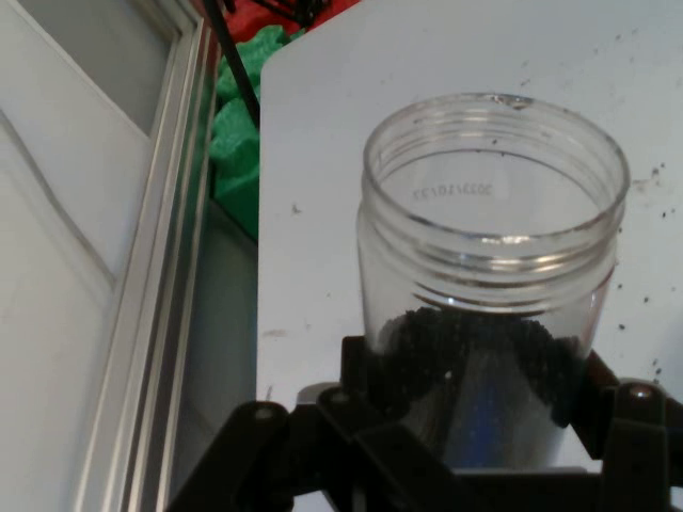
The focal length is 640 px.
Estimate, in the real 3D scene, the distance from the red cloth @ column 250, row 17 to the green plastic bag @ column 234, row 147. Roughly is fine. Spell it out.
thirteen inches
